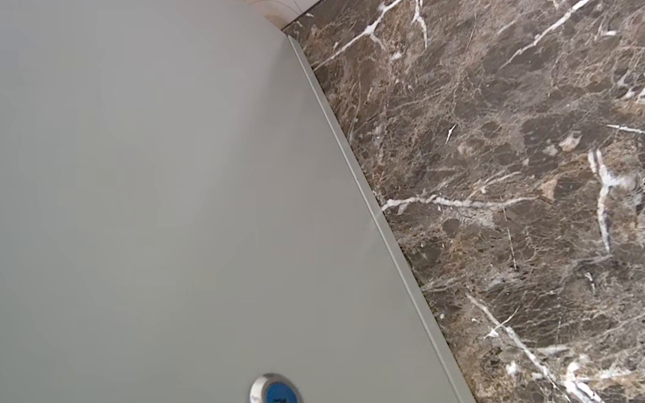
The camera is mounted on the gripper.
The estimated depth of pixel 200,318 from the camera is 7.3 in.
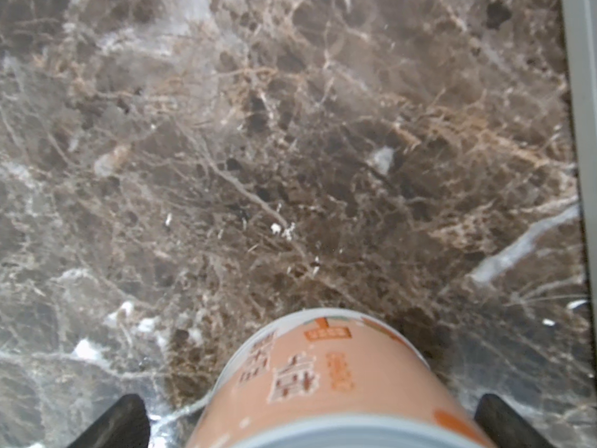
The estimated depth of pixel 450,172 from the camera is 4.2 in.
